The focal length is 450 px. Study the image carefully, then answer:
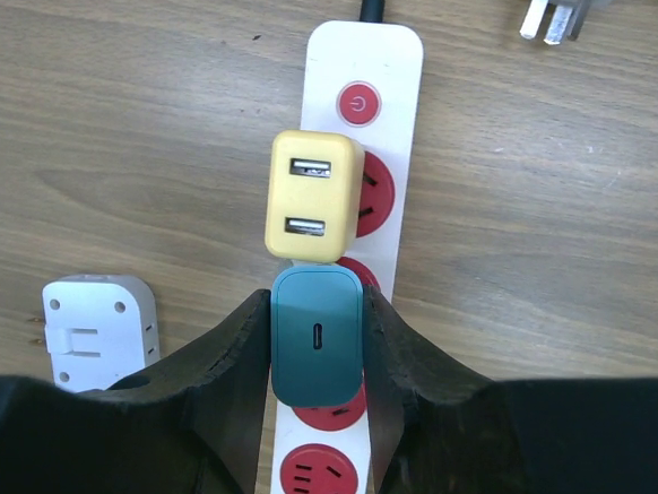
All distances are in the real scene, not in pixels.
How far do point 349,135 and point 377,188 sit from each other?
0.024m

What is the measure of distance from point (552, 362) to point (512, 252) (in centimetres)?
5.8

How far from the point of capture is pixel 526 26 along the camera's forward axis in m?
0.172

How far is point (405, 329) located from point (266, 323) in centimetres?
4.3

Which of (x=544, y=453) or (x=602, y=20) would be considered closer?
(x=544, y=453)

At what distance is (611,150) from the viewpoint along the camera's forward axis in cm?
19.2

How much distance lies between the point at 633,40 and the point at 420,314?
0.150m

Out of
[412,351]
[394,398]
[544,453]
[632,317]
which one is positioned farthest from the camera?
[632,317]

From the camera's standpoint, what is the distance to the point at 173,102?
0.703 ft

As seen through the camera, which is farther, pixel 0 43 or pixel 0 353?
pixel 0 353

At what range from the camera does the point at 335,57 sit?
0.566 feet

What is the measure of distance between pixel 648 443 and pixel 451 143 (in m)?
0.184

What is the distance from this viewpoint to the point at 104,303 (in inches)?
8.74

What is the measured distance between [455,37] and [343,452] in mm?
192

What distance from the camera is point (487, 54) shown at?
192 millimetres

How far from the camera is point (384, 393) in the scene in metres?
0.081

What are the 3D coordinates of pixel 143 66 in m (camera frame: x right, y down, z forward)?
(-0.089, -0.087, 0.213)

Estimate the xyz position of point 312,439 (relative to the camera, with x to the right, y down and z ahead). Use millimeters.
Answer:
(-7, 89, 206)

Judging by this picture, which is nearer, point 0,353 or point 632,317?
point 632,317

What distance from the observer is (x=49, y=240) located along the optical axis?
0.237 m

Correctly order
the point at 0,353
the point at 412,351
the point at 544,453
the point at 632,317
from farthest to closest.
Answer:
the point at 0,353, the point at 632,317, the point at 412,351, the point at 544,453

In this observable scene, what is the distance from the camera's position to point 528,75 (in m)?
0.191

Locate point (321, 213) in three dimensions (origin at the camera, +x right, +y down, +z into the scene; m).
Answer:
(-0.002, -0.010, 0.137)
